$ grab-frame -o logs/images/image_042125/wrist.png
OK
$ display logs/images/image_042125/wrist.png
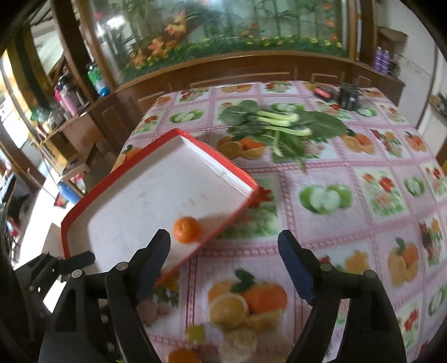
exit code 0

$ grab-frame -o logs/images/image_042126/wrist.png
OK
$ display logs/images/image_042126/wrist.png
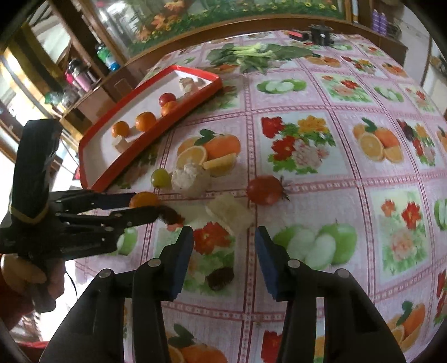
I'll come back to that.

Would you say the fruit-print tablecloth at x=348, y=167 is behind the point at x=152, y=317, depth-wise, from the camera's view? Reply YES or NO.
YES
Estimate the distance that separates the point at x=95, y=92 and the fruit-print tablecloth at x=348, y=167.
It comes to 158.4 cm.
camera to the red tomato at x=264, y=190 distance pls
That's 14.5 cm.
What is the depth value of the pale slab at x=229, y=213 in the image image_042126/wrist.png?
14.1 cm, roughly.
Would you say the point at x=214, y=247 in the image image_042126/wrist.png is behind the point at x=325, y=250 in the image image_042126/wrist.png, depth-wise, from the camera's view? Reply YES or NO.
YES
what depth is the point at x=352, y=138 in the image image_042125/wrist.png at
Roughly 26.3 cm from the viewpoint.
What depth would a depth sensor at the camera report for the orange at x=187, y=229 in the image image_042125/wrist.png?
Maybe 18.5 cm.
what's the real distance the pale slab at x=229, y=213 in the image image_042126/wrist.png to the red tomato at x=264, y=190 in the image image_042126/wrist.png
They're about 3.6 cm apart.
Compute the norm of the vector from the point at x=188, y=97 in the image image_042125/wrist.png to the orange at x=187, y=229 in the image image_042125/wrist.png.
I get 39.7 cm.
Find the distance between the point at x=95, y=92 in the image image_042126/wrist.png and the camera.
94.8 cm or so.
